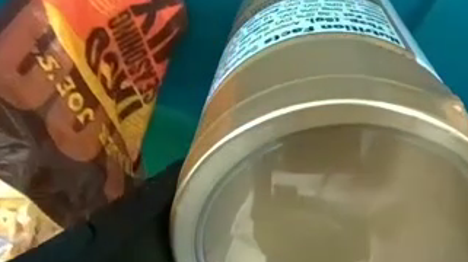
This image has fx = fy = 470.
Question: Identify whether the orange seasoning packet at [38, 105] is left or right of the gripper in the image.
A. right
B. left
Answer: B

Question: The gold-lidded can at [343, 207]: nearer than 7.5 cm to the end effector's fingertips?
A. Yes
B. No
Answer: A

